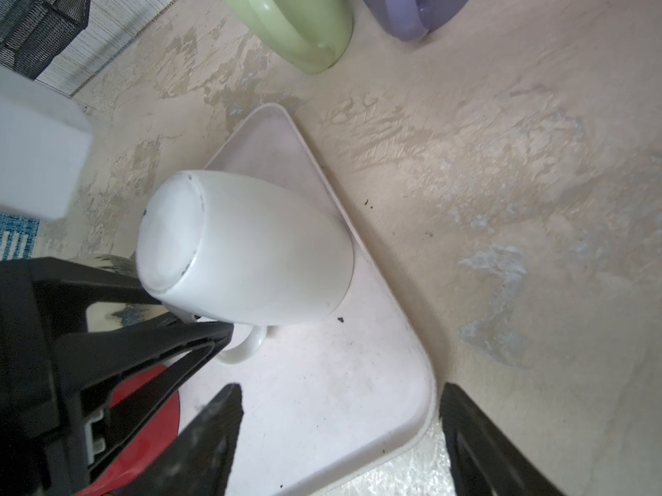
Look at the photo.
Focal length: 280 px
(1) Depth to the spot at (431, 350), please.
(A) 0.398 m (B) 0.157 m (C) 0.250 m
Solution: (B)
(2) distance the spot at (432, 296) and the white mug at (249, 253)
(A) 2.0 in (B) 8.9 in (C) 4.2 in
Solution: (C)
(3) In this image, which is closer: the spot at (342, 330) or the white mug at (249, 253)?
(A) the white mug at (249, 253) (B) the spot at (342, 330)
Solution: (A)
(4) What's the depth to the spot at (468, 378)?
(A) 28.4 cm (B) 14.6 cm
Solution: (B)
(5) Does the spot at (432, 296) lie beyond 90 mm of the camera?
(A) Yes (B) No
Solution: (A)
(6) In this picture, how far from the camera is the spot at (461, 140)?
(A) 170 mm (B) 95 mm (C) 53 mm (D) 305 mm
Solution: (A)
